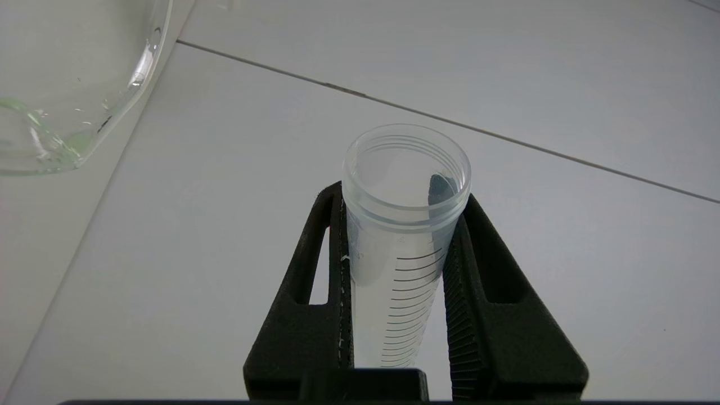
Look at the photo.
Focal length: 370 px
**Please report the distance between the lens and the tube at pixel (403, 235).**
132 mm

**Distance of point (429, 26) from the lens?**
434 mm

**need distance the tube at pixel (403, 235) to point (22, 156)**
212 mm

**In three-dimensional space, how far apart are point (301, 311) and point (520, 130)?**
384 mm

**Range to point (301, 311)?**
110 mm

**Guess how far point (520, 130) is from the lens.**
417 mm

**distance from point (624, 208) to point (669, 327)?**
128 mm

